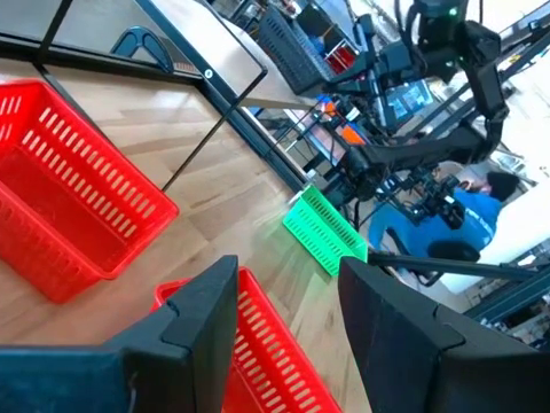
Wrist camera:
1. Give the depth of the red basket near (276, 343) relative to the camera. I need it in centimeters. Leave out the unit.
30.7
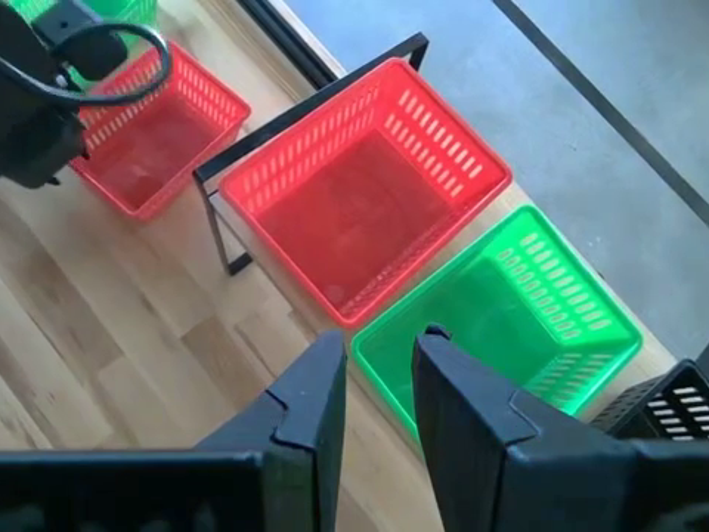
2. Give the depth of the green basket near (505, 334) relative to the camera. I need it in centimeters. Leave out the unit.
34.4
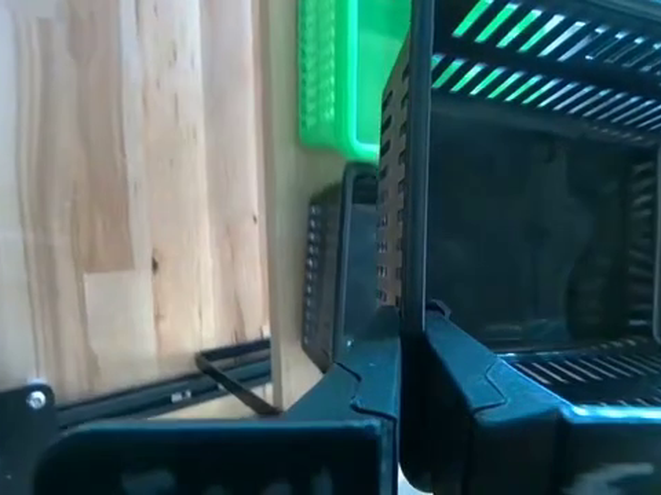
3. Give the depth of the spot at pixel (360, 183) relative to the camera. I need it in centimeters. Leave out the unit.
19.9
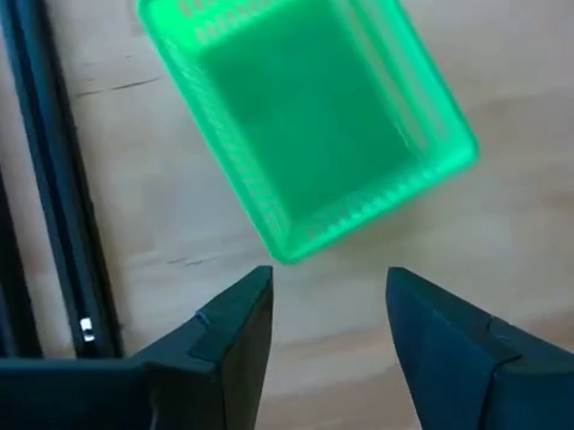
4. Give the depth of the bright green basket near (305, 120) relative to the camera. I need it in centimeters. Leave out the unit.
24.1
